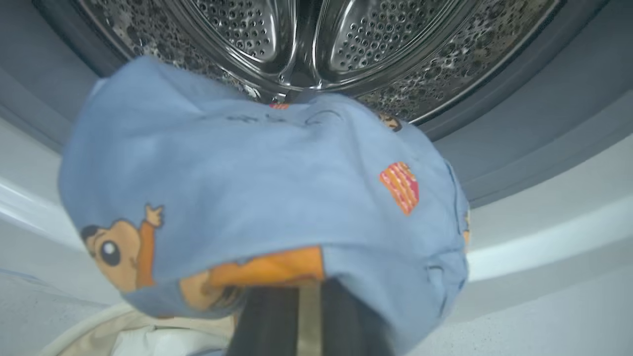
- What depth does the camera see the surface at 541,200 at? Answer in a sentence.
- That's 15.1 cm.
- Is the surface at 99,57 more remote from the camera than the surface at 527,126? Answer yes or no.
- yes
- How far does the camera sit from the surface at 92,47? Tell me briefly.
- Estimated at 16.8 cm.
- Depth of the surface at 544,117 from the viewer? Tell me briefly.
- 10.7 cm.
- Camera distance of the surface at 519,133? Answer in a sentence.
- Its depth is about 11.8 cm.
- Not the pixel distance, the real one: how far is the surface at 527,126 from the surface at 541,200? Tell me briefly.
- roughly 7.0 cm
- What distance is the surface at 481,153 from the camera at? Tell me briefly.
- Close to 13.2 cm.
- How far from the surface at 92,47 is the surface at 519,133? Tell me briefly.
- roughly 27.8 cm
